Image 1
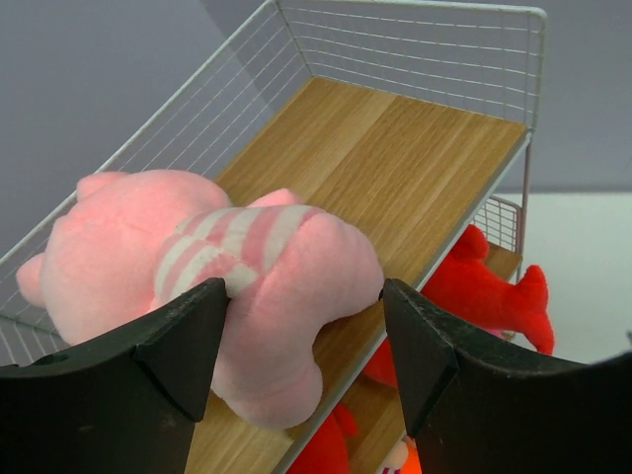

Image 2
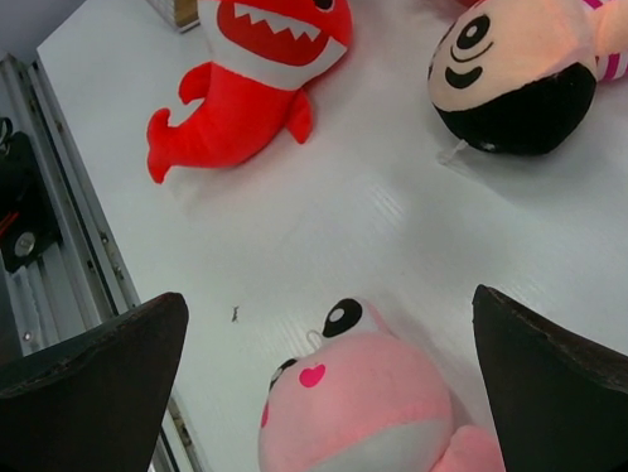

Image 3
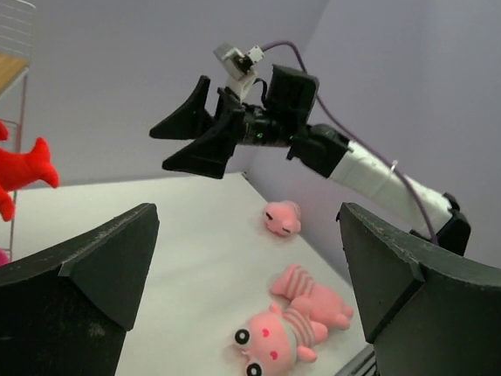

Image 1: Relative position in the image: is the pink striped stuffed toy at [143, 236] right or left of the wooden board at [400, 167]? Left
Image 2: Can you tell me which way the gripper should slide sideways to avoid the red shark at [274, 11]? Right
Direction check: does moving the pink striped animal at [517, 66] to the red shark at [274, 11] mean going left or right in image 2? Left
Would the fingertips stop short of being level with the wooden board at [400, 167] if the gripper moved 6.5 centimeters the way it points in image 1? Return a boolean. True
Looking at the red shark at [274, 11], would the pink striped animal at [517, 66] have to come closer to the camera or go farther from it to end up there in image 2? Farther
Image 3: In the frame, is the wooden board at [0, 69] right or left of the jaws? Left
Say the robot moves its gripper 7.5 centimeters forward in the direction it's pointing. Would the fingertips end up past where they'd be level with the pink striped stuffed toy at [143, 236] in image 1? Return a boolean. True
